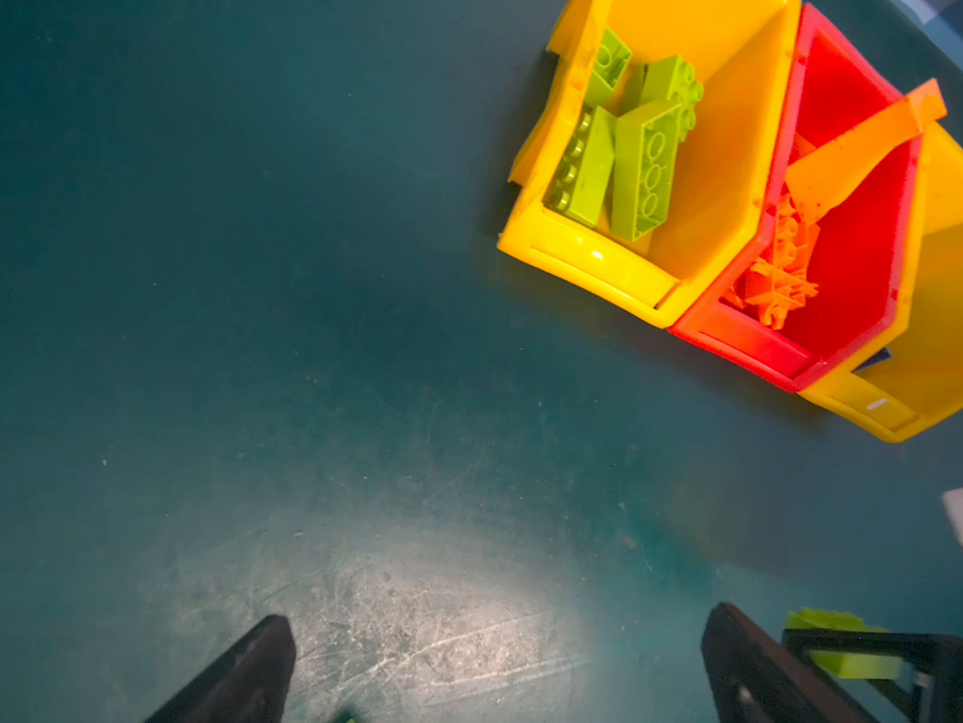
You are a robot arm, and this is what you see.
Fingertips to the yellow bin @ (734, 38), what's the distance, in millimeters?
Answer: 329
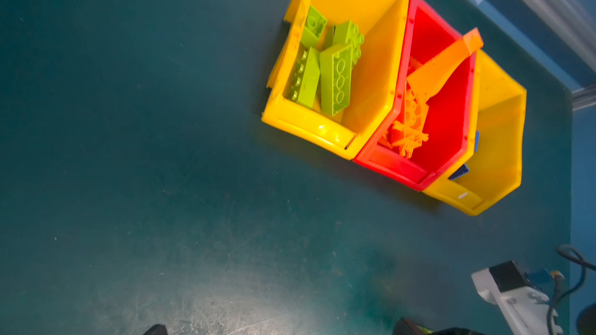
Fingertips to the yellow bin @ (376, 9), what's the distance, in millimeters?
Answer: 338
